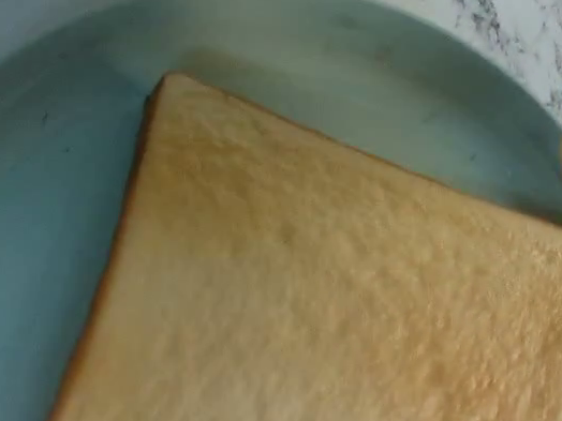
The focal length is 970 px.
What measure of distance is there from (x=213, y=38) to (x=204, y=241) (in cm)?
5.0

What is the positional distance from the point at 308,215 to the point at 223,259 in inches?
0.81

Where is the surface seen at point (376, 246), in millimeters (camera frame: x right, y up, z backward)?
(20, -8, -207)

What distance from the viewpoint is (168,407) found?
0.605 feet

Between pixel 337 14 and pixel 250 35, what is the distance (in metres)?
0.02

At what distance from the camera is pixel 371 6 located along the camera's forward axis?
0.23 meters

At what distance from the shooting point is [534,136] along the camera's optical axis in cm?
24.2

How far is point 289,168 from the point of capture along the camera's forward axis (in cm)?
20.2

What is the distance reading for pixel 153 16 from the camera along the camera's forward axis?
0.21m

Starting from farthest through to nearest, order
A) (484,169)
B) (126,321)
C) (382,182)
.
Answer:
(484,169), (382,182), (126,321)

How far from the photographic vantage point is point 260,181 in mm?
200

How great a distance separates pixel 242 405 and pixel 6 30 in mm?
90

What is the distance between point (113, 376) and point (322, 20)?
0.319 ft

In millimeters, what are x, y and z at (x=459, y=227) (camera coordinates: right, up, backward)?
(40, -4, -217)

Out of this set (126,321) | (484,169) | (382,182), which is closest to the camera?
(126,321)

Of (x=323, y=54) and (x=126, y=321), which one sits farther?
(x=323, y=54)

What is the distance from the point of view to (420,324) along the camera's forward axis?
208mm

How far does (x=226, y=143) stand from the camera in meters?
0.20

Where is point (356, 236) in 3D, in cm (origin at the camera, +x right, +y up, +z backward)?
(1.6, -0.6, -20.6)

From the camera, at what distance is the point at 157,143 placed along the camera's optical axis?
19.4cm

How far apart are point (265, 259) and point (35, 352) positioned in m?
0.05

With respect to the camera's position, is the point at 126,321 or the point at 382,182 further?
the point at 382,182

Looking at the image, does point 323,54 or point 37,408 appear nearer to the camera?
point 37,408
